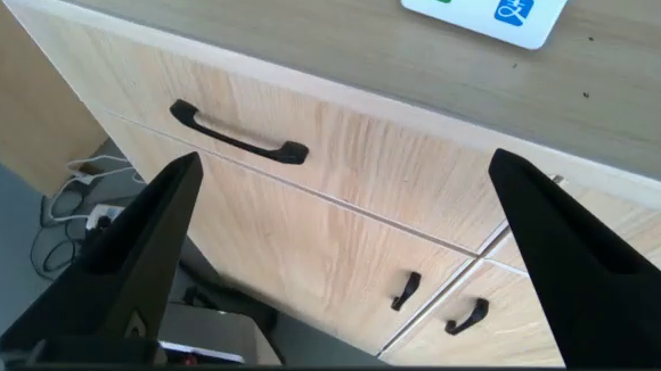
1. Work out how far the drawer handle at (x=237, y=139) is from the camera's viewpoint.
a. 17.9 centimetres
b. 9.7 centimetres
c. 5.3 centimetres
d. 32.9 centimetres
d
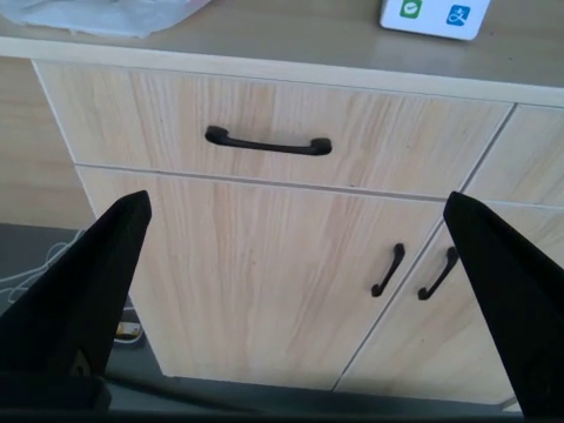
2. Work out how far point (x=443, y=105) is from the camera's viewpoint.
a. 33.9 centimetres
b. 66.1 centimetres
a
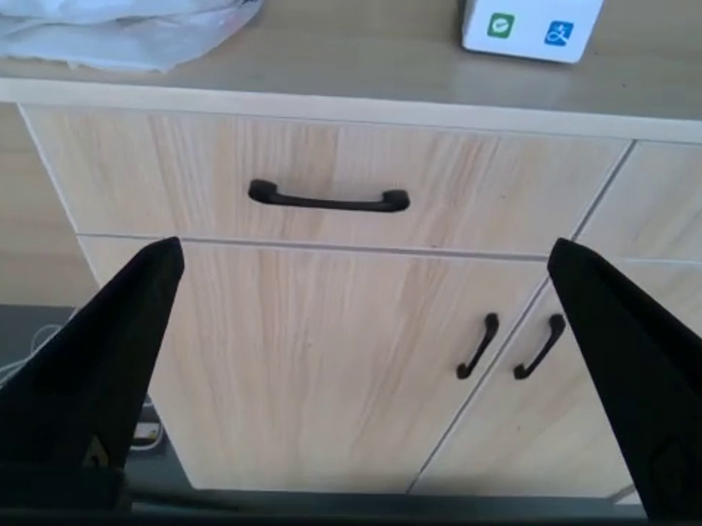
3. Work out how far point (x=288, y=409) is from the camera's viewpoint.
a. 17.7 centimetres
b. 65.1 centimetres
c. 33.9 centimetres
b
